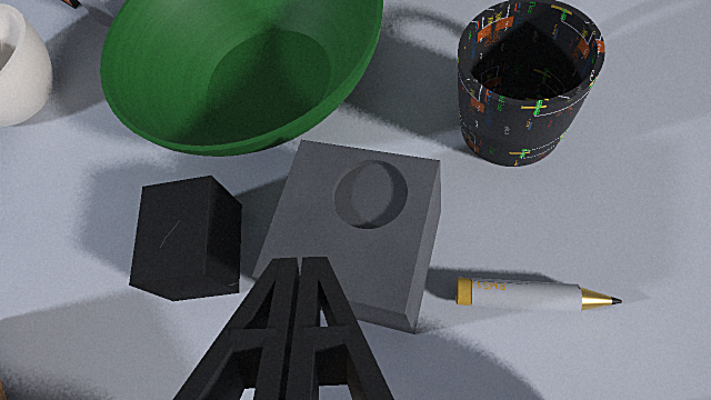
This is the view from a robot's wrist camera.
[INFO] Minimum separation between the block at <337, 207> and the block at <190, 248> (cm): 3.8
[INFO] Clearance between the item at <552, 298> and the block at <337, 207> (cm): 1.7
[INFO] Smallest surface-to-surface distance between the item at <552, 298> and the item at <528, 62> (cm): 7.7
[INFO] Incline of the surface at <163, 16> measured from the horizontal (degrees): 57
